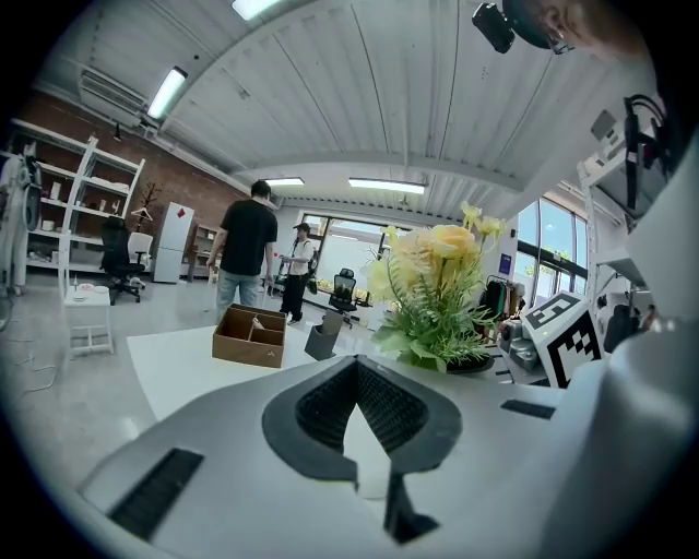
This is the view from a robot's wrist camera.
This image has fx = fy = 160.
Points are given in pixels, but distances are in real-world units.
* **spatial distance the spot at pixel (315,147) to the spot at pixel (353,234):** 2.35 metres
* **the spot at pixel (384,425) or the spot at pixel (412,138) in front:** The spot at pixel (384,425)
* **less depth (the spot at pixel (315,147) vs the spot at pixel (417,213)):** The spot at pixel (315,147)
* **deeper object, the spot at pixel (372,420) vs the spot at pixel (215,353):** The spot at pixel (215,353)
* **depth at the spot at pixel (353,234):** 4.27 metres
